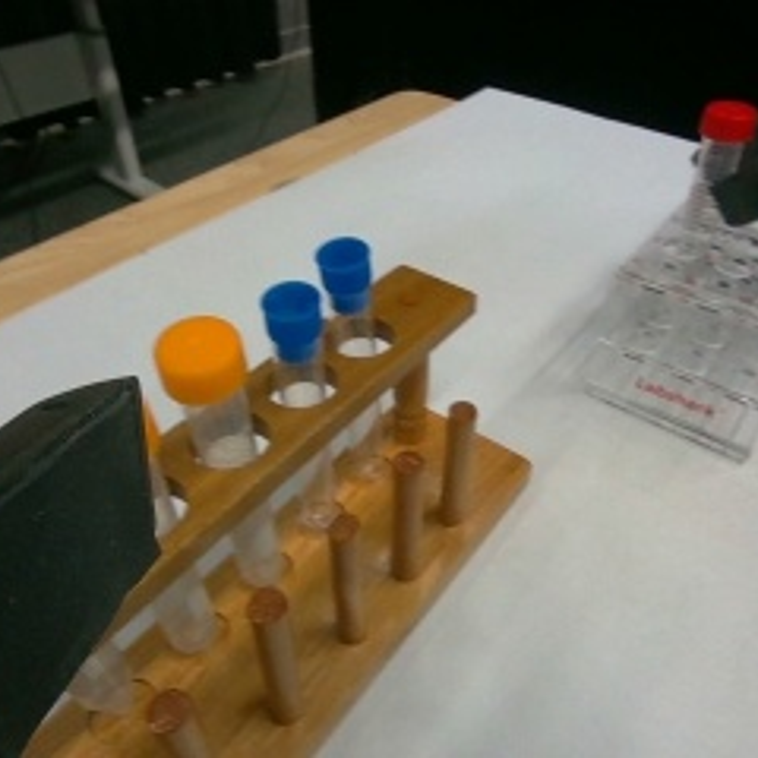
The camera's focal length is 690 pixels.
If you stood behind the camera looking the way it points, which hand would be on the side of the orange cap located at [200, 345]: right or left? left
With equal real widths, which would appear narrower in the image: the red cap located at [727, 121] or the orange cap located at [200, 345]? the red cap
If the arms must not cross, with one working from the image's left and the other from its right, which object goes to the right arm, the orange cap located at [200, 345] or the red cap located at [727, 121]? the red cap
